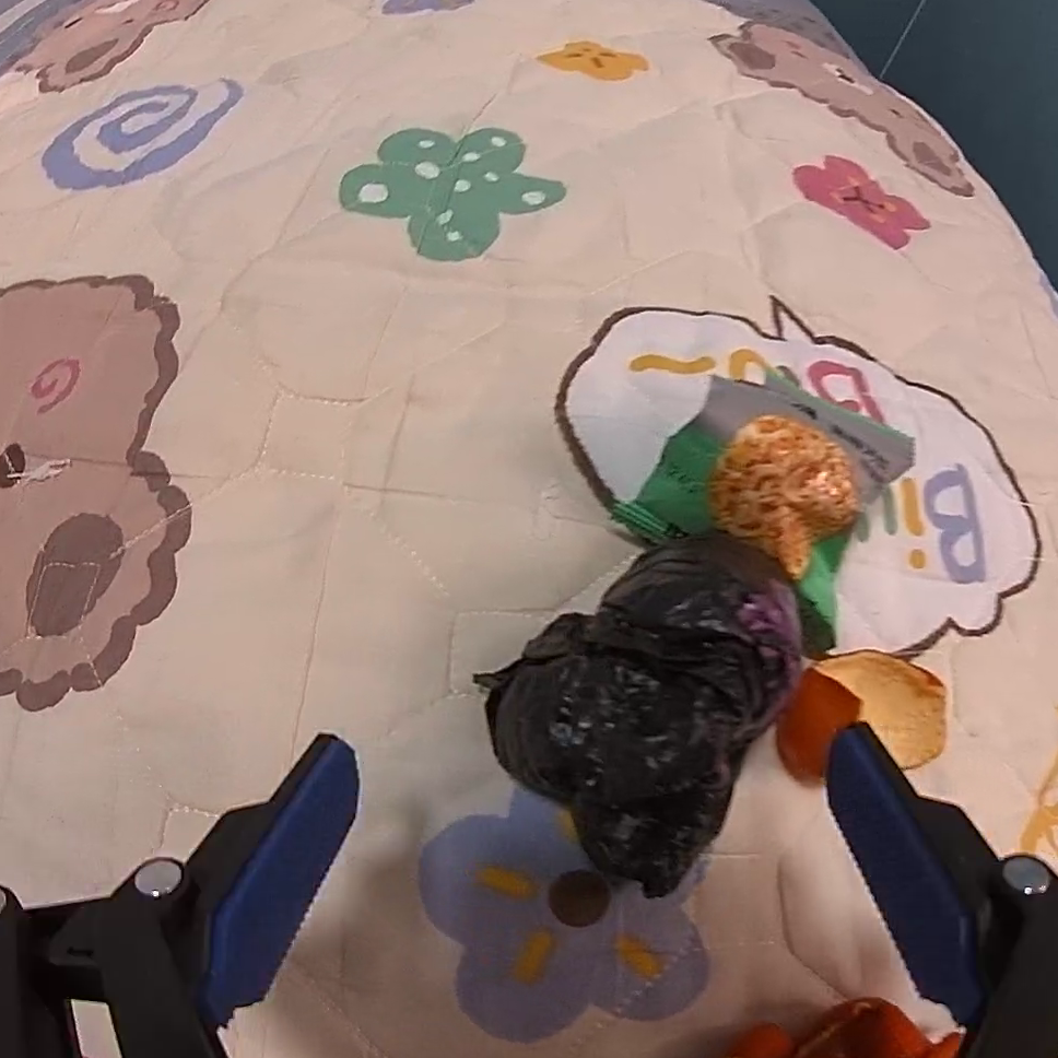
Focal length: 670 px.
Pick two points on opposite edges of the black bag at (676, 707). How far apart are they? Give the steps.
Real size ≈ 6.6 cm
Edges: (553, 800), (797, 617)
Apparent size = sqrt((797 - 553)^2 + (800 - 617)^2) = 305 px
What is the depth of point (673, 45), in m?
0.352
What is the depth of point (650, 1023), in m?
0.144
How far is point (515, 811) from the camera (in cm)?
16.5
